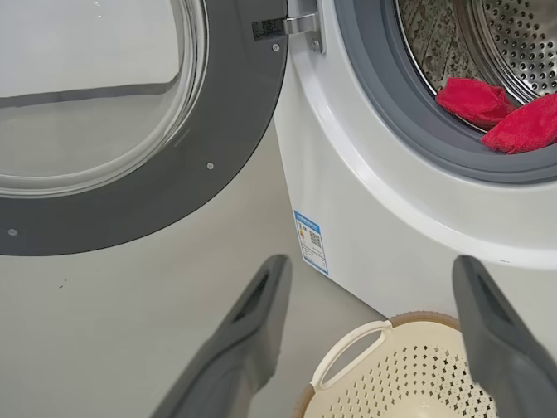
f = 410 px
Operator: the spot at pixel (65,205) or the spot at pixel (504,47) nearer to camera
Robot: The spot at pixel (65,205)
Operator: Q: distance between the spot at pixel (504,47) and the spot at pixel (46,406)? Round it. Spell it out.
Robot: Eighty-two centimetres
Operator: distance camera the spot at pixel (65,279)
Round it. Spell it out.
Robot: Eighty-four centimetres
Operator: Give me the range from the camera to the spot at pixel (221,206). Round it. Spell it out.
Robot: Ninety-four centimetres
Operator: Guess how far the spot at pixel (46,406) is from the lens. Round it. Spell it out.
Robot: Fifty-nine centimetres
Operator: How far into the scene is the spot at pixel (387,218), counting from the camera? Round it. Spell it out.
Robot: Forty-six centimetres
